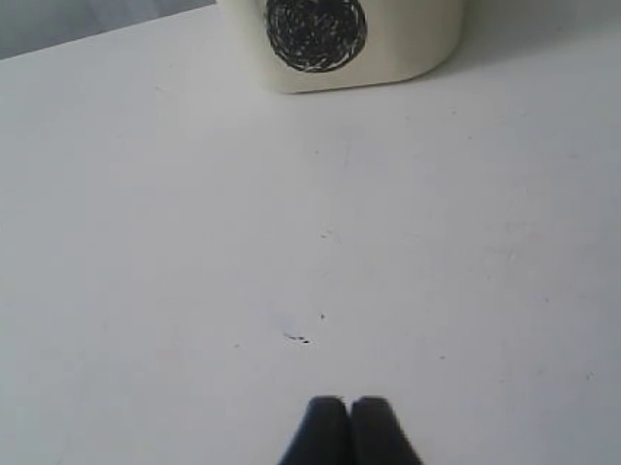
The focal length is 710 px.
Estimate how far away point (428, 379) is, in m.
0.291
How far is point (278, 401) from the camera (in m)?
0.301
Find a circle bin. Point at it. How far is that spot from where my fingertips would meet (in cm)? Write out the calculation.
Where the fingertips would meet: at (349, 449), depth ≈ 12.0 cm
Circle bin: at (415, 16), depth ≈ 44.7 cm
Forward = object depth - fingertip depth = 44.7 - 12.0 = 32.7 cm
Right of the fingertips ≈ 4.5 cm
Down from the fingertips ≈ -18.2 cm
Distance = √(forward² + right² + down²) = √(32.7² + 4.5² + (-18.2)²) = 37.7 cm
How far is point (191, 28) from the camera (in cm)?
65.0
